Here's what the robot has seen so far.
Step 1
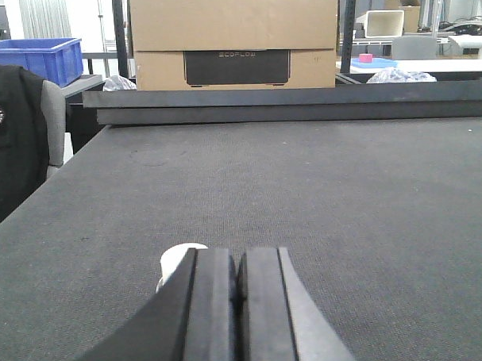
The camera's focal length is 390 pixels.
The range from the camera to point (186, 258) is 10.2 cm.
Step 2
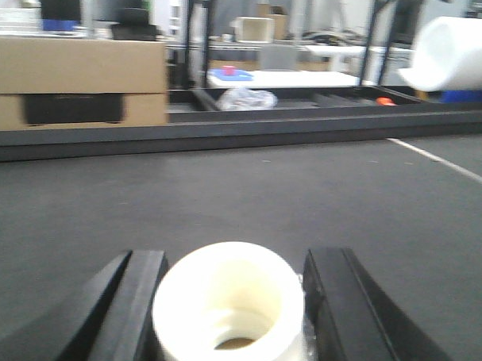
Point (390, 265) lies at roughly 64.8 cm from the camera.
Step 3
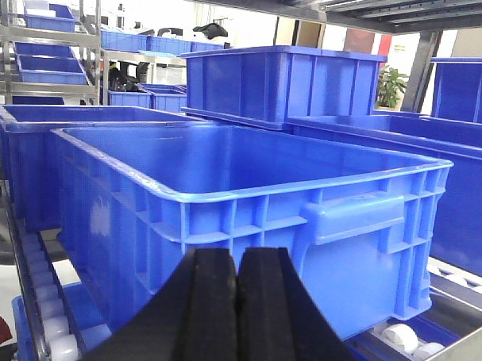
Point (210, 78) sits 101.2 cm from the camera.
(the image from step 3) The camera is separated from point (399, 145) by 62.9 cm.
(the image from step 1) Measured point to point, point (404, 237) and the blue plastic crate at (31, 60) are 128.0 cm apart.
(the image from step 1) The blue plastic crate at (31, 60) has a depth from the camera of 126.5 cm.
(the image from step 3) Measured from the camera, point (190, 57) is 105.9 cm away.
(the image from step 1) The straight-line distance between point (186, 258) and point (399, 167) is 60.5 cm.
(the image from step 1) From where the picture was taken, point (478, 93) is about 92.5 cm away.
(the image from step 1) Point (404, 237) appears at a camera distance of 44.3 cm.
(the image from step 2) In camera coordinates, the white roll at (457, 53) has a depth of 141.8 cm.
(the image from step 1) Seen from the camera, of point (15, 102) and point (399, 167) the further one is point (15, 102).
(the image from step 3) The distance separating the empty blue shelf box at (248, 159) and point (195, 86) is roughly 45.0 cm.
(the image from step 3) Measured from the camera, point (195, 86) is 106.3 cm away.
